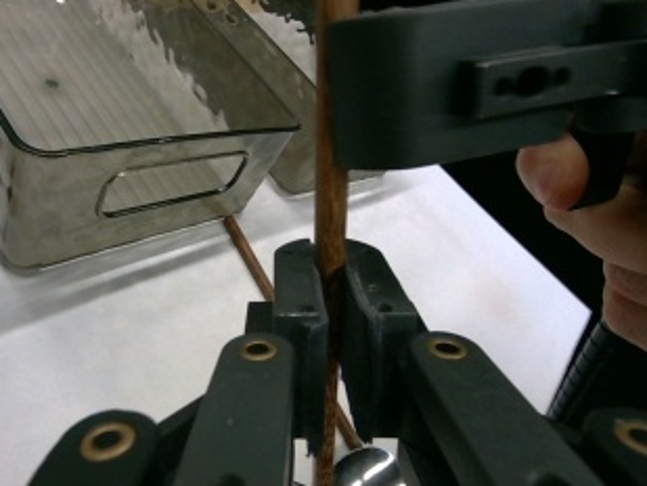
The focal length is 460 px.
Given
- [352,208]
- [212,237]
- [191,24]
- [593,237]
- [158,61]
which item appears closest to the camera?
[593,237]

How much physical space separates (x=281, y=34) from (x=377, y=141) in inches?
18.56

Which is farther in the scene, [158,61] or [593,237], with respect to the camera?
[158,61]

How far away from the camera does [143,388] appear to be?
0.195 metres

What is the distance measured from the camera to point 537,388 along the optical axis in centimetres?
36.2

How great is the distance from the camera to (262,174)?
27.4 cm

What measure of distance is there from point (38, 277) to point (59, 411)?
0.064m

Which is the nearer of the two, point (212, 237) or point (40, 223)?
point (40, 223)

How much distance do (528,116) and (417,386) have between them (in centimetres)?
4.7

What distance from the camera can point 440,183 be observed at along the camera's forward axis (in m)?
0.504

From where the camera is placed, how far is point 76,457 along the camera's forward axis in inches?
2.34

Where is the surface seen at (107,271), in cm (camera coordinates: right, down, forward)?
(-10.9, 1.4, 22.1)

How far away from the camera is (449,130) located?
2.47 inches

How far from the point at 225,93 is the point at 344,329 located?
222 mm

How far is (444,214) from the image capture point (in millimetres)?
463

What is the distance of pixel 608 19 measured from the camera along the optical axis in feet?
0.212

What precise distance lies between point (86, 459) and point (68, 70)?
1.019ft

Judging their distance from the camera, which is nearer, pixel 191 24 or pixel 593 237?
pixel 593 237

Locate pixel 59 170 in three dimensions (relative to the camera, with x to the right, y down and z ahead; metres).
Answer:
(-0.097, -0.027, 0.159)

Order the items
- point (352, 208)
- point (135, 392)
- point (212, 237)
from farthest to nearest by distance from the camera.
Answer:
point (352, 208) → point (212, 237) → point (135, 392)

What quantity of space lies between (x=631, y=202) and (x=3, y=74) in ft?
1.047

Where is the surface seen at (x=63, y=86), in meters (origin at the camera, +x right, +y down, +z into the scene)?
(-0.169, -0.102, 0.283)

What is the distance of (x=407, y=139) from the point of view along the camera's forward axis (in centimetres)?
6.2
